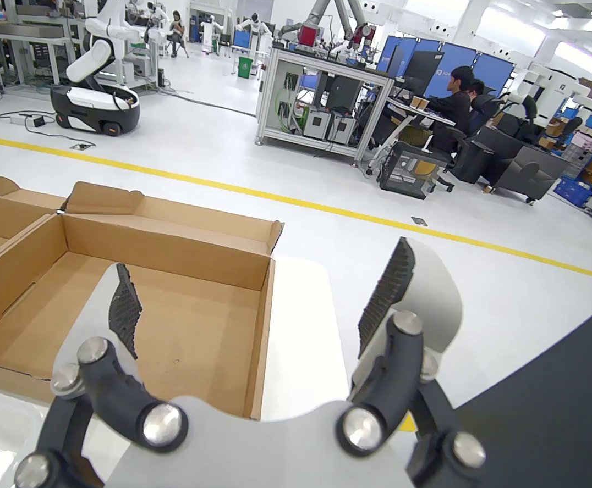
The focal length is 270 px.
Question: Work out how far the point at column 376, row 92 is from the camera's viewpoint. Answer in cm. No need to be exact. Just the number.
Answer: 286

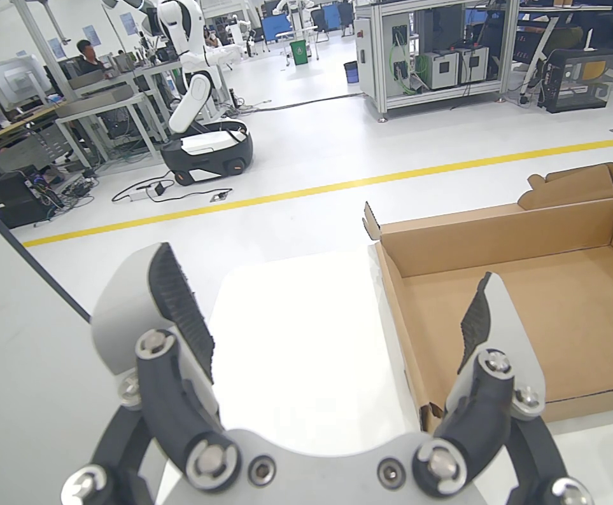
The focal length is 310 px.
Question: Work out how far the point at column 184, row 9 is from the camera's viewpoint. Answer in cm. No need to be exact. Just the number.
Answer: 198

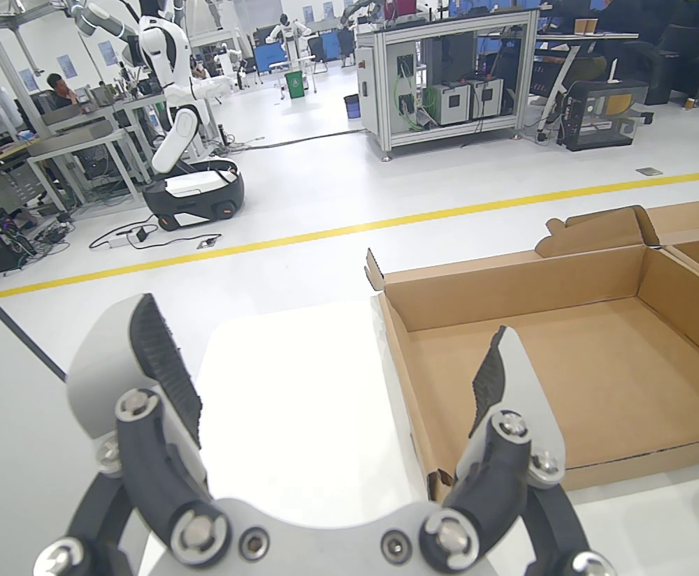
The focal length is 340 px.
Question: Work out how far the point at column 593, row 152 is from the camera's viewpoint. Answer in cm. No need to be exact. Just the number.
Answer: 256

